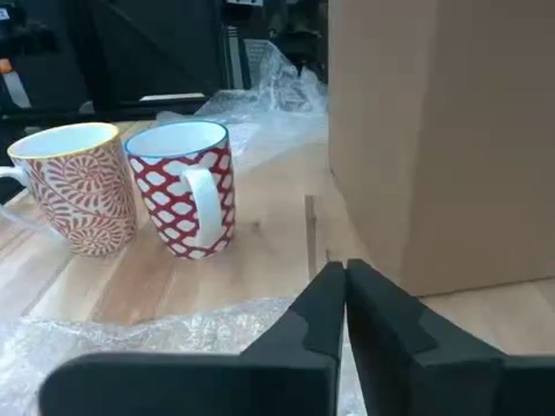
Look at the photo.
Query: Would you agree or disagree with calling it a mistake to say the mug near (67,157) is left of the gripper from the camera's view?
Result: disagree
Query: Which way should the camera pan to bring the box near (502,146) to the centre of the view, left or right?
Result: right
